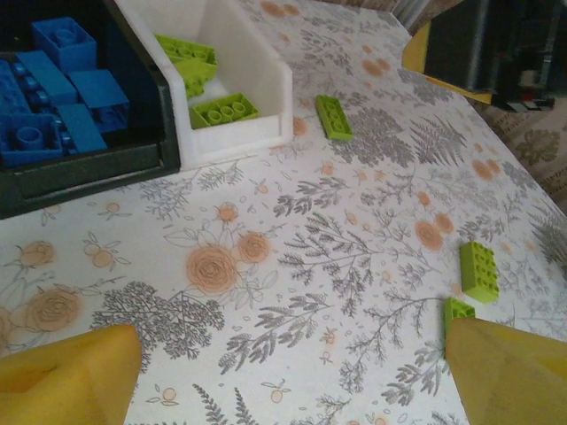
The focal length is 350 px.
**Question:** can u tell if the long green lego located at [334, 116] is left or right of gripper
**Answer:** Right

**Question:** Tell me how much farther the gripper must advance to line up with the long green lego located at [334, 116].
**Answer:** 0.368 meters

